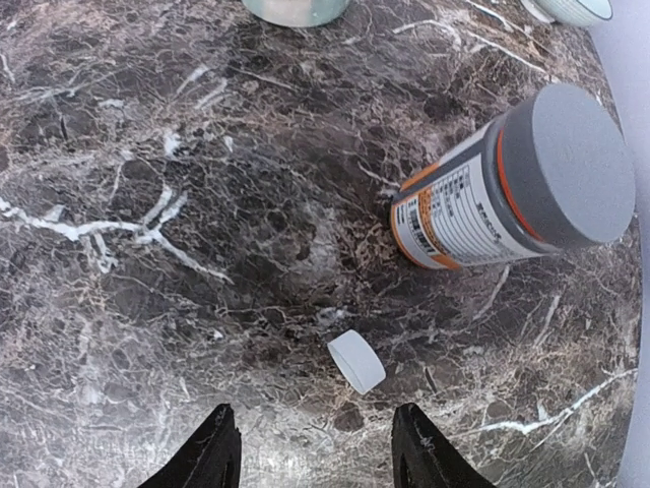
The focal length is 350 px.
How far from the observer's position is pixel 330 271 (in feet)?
0.56

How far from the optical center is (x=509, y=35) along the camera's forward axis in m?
0.22

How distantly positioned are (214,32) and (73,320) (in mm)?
180

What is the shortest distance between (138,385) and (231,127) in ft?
0.46

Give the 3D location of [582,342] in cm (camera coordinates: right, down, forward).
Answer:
(19.8, 7.2, 19.9)

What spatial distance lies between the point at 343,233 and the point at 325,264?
0.73 inches

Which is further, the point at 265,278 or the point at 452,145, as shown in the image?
the point at 452,145

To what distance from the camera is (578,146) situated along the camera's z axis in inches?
3.04

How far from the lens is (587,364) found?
0.20 metres

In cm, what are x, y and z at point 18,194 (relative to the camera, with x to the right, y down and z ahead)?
(-16.6, -2.8, 14.4)

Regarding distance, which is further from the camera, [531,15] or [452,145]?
[531,15]

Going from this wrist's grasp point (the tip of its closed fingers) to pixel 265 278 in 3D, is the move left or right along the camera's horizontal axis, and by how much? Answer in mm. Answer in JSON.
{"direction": "left", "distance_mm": 24}

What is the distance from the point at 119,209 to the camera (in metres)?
0.16

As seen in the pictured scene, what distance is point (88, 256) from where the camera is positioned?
0.15 meters

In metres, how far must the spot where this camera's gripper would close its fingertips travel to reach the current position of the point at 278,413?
0.07

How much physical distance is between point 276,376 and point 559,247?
133 millimetres

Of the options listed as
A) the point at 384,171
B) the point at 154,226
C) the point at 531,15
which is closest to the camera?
the point at 154,226

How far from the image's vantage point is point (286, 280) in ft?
0.55

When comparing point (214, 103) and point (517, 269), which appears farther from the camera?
point (517, 269)

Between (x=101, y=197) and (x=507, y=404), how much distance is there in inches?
10.38

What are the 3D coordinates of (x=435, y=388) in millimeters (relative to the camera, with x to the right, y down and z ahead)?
(66, 80, 173)

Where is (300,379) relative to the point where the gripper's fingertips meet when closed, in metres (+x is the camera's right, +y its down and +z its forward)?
(-0.008, 0.014, 0.068)

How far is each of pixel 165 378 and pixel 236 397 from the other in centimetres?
3.6

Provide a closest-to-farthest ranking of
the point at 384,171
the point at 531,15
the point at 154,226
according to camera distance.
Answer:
the point at 154,226, the point at 384,171, the point at 531,15

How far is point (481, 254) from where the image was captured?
0.12 metres

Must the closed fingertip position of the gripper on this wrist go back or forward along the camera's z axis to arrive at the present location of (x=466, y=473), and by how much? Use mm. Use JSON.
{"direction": "back", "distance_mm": 37}

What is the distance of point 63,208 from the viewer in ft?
0.49
